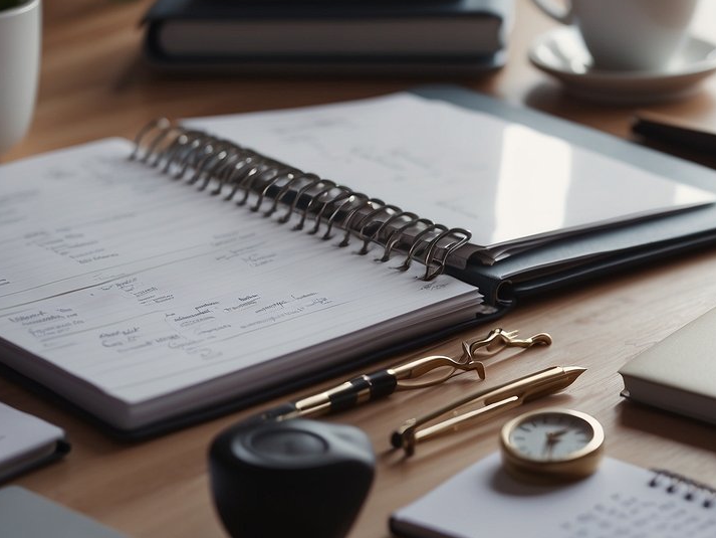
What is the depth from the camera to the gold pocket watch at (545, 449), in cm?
59.2
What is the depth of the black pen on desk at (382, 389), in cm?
65.4
